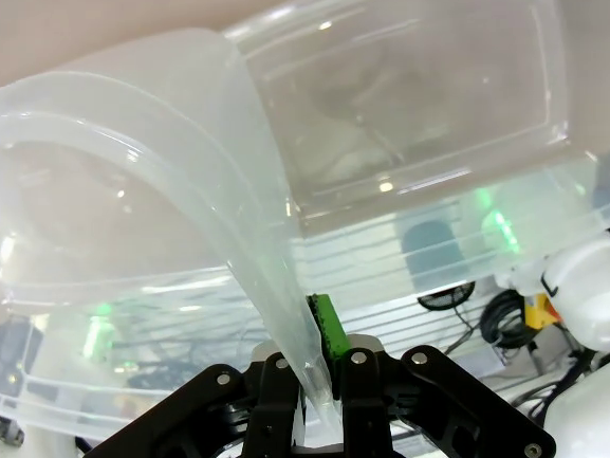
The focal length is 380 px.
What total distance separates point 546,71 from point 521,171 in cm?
9.7

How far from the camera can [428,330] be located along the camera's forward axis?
66.4 cm

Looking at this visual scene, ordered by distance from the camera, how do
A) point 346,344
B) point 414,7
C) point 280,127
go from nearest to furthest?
1. point 346,344
2. point 414,7
3. point 280,127

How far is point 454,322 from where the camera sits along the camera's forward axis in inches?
25.78

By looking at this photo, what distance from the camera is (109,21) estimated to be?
23.4 cm

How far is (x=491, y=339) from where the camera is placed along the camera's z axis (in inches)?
26.09

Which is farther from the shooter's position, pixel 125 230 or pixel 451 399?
pixel 125 230

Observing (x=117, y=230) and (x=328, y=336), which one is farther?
(x=117, y=230)

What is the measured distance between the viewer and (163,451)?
0.077m

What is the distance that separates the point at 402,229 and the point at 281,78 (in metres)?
0.175

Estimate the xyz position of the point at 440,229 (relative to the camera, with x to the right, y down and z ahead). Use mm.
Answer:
(129, 0, 352)

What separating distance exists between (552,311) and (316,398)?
58.9cm

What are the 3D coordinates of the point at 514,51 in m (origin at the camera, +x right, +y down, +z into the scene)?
(0.167, -0.142, 0.252)

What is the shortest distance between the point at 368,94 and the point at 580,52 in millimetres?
201

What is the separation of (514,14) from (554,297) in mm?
304

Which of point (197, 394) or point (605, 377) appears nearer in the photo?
point (197, 394)

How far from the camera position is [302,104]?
28.1cm

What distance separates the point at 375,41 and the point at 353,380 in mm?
238

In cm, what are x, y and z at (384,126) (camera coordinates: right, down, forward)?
(6.3, -8.1, 29.2)

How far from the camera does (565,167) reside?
0.312 m

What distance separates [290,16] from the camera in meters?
0.242

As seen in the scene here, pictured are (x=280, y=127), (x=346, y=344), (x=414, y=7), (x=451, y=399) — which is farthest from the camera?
(x=280, y=127)

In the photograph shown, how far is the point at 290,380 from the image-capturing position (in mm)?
100
